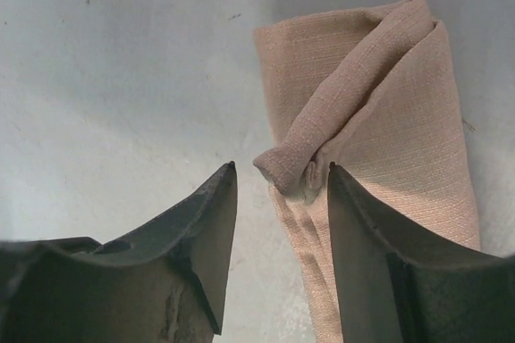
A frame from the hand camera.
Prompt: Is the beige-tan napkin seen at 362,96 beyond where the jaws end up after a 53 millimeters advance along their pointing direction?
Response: nope

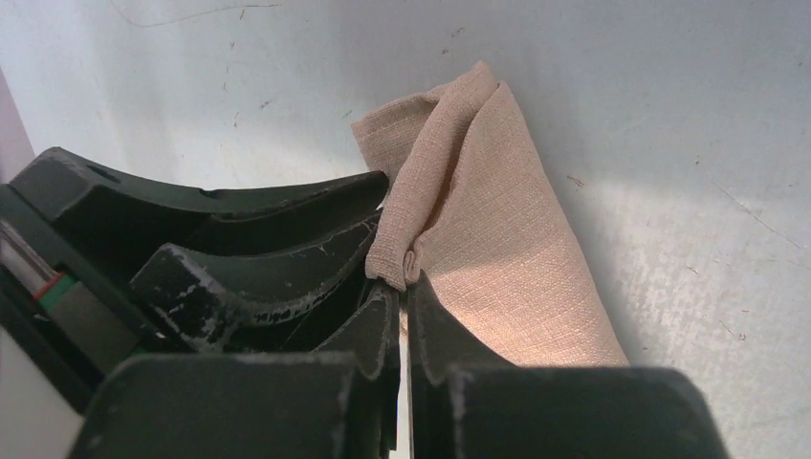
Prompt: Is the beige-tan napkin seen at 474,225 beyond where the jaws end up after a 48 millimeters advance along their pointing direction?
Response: nope

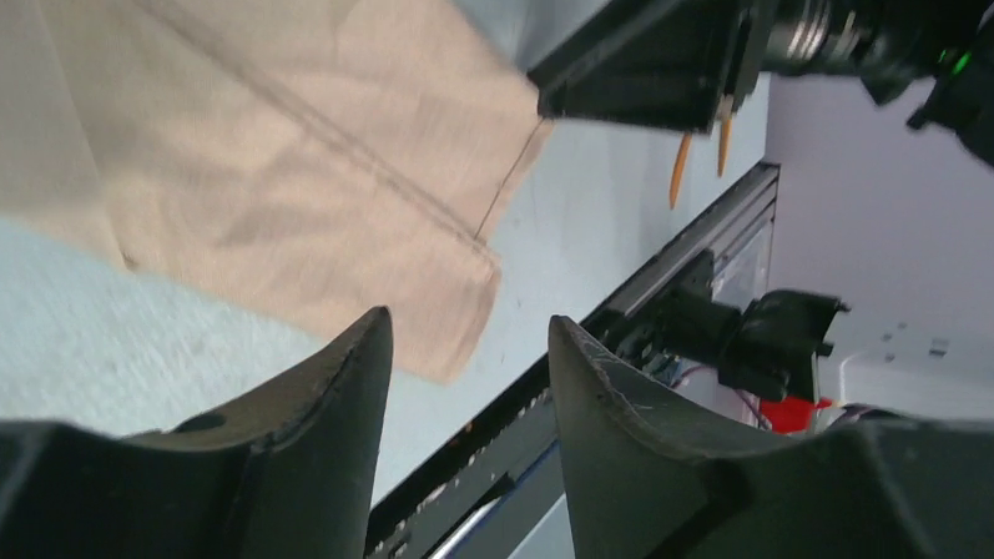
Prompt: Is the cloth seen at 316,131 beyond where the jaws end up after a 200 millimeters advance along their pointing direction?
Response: nope

